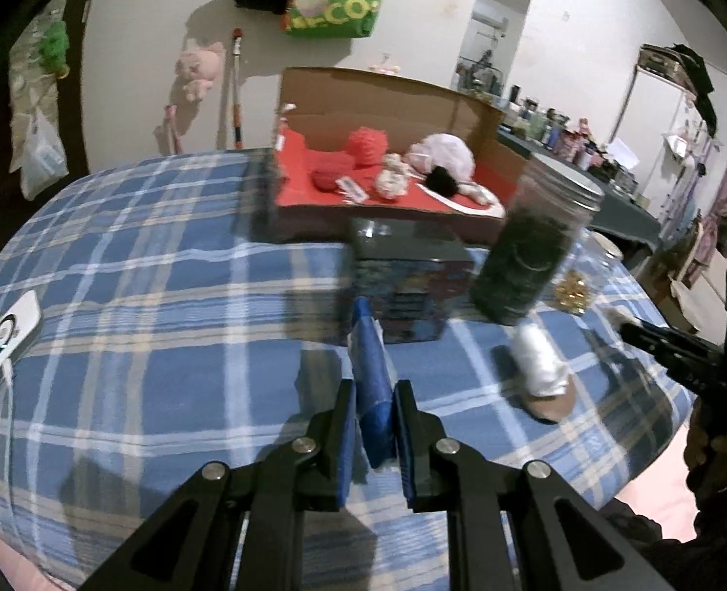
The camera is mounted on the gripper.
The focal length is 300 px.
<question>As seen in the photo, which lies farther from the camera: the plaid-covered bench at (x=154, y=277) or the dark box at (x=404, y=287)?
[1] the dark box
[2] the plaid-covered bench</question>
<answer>[2] the plaid-covered bench</answer>
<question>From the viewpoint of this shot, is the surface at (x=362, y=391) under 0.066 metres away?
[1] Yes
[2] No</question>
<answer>[2] No</answer>
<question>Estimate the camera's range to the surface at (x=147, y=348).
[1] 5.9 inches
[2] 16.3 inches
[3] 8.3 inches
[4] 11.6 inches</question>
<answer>[1] 5.9 inches</answer>
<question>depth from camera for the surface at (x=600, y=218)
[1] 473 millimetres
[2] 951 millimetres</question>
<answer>[2] 951 millimetres</answer>
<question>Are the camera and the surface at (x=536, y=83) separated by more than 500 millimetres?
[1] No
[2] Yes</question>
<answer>[2] Yes</answer>
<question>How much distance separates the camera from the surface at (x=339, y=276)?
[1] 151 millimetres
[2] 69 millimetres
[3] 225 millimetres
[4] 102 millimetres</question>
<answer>[3] 225 millimetres</answer>
